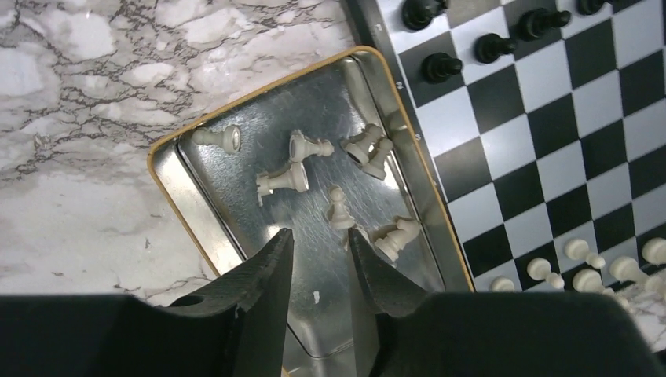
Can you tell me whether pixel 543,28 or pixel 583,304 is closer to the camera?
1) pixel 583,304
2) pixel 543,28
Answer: 1)
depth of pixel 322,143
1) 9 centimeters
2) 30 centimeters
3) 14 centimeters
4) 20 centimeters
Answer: 4)
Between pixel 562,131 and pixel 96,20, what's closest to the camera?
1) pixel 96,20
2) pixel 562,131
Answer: 1)
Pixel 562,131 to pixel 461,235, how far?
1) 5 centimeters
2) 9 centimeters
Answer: 2)
